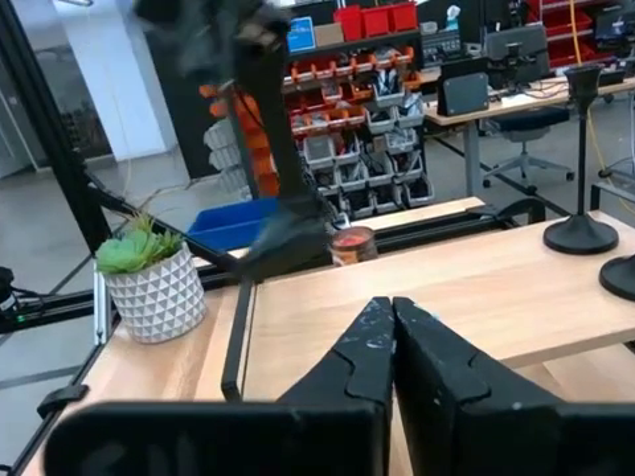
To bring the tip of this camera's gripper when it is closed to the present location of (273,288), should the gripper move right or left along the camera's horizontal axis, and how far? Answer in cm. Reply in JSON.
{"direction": "left", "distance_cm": 6.6}

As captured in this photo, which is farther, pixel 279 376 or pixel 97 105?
pixel 97 105

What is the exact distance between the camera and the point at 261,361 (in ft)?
1.190

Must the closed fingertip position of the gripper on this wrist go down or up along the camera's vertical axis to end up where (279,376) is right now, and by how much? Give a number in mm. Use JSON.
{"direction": "down", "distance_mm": 90}

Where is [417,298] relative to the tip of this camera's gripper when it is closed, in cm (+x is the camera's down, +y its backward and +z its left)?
(3.8, -28.8, -7.6)

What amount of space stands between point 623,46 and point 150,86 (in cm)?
478.3

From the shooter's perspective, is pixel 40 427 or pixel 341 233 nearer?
pixel 40 427

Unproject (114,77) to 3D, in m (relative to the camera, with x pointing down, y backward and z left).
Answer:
(-1.896, -5.193, 2.385)

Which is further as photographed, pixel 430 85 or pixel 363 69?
pixel 430 85

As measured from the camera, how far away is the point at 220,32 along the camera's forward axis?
0.335 metres

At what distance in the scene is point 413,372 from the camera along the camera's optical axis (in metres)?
0.079

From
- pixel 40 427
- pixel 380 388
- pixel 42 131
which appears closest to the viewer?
pixel 380 388

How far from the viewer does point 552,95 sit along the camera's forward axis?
7.471 feet

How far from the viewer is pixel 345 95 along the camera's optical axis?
2371 millimetres

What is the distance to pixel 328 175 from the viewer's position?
97.34 inches

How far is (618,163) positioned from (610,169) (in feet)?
0.489

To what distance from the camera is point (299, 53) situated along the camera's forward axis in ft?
7.278

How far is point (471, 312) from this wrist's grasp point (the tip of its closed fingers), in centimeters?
28.0

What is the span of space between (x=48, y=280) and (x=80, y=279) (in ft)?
0.733

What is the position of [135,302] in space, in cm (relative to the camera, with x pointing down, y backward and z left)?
(9.7, -66.1, 27.3)

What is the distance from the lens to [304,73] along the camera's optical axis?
7.514 ft

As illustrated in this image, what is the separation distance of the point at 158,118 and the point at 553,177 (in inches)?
174.33

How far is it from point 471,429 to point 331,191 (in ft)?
7.953

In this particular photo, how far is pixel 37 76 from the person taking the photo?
69.1 cm

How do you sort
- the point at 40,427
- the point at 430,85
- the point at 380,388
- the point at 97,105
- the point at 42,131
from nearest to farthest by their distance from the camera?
1. the point at 380,388
2. the point at 40,427
3. the point at 42,131
4. the point at 430,85
5. the point at 97,105

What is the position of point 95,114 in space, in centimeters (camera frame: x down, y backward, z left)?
(-151.0, -538.9, 269.5)

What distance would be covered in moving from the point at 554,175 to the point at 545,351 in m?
3.452
